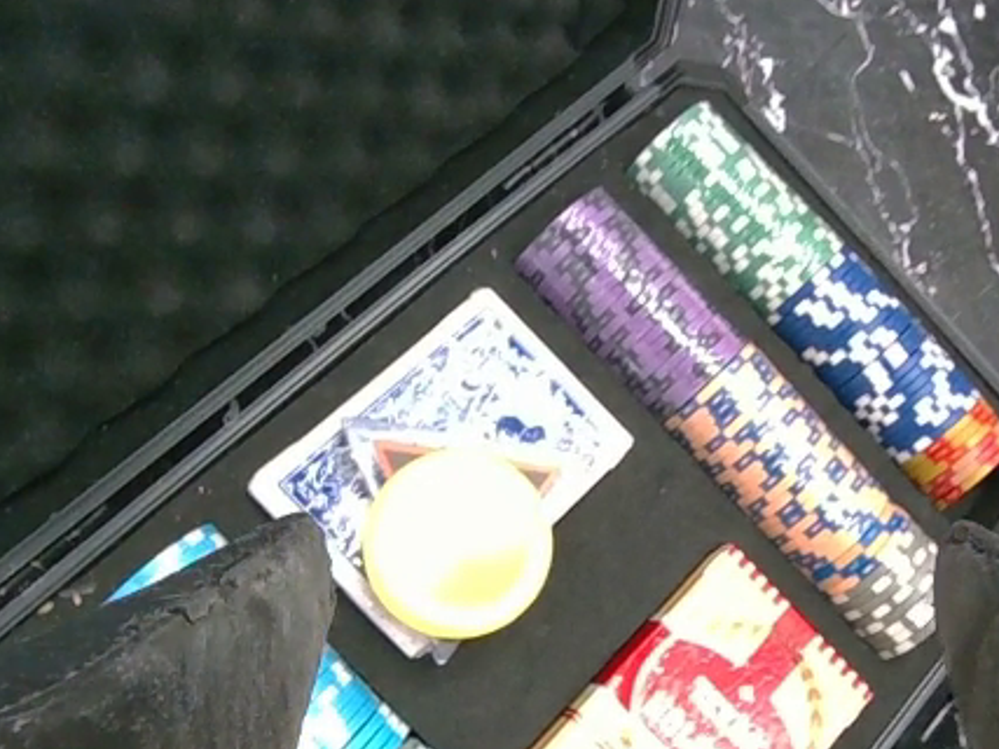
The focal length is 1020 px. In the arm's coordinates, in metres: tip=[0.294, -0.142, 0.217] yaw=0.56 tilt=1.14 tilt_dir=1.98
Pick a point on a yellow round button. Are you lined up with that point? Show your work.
Yellow round button: at (462, 532)
Where the gripper would land if lowered vertically: (488, 594)
Offset right in the image ≈ -0.007 m
Offset up in the image ≈ 0.016 m
Image right, in the arm's axes = (cos(yaw), sin(yaw)) = (cos(0.56), sin(0.56)) = (0.847, 0.531)
Image up, in the arm's axes = (-sin(yaw), cos(yaw)) = (-0.531, 0.847)
Move = offset right * image right + offset up * image up = -0.007 * (0.847, 0.531) + 0.016 * (-0.531, 0.847) = (-0.014, 0.010) m
New position = tip + move = (0.294, -0.142) + (-0.014, 0.010) = (0.280, -0.132) m
Distance to move = sqrt((-0.014)^2 + 0.010^2) = 0.017 m
Lined up (within 0.02 m)? 0.017 < 0.02, so yes
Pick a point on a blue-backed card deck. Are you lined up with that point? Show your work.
Blue-backed card deck: at (480, 387)
Where the gripper would land if lowered vertically: (488, 594)
Offset right in the image ≈ -0.002 m
Offset up in the image ≈ 0.061 m
Image right, in the arm's axes = (cos(yaw), sin(yaw)) = (cos(0.56), sin(0.56)) = (0.847, 0.531)
Image up, in the arm's axes = (-sin(yaw), cos(yaw)) = (-0.531, 0.847)
Move = offset right * image right + offset up * image up = -0.002 * (0.847, 0.531) + 0.061 * (-0.531, 0.847) = (-0.034, 0.051) m
New position = tip + move = (0.294, -0.142) + (-0.034, 0.051) = (0.260, -0.091) m
Distance to move = sqrt((-0.034)^2 + 0.051^2) = 0.061 m
Lined up (within 0.02 m)? 0.061 >= 0.02, so no
